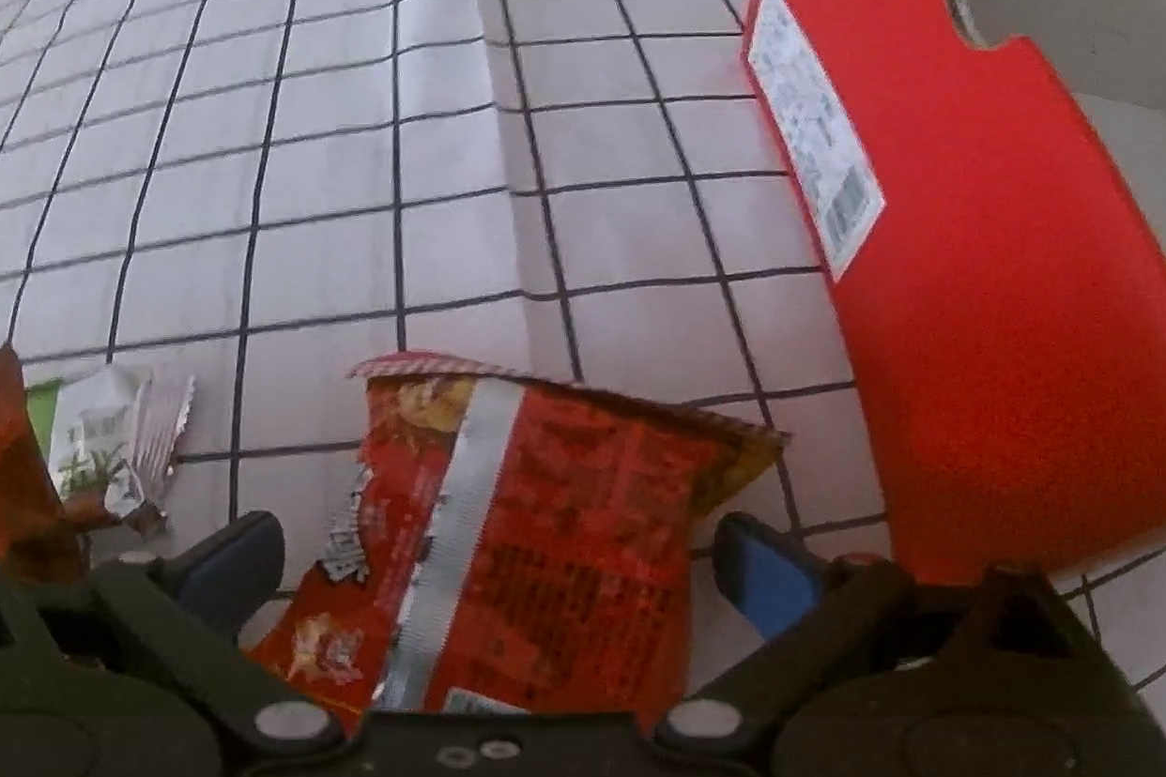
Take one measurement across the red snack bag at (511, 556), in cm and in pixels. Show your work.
Real size ≈ 6.9 cm
Edges: (354, 501), (690, 619)
Size in pixels = √((690 − 354)² + (619 − 501)²) = 356 px
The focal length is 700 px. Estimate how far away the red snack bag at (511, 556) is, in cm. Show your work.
Depth = focal length × real size ÷ size in pixels = 700 × 6.9 ÷ 356 = 13.6 cm
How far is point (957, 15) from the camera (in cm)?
10.5
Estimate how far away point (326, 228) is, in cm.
20.5
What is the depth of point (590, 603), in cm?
12.5
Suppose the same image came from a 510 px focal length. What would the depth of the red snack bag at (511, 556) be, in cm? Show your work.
Depth = focal length × real size ÷ size in pixels = 510 × 6.9 ÷ 356 = 9.9 cm
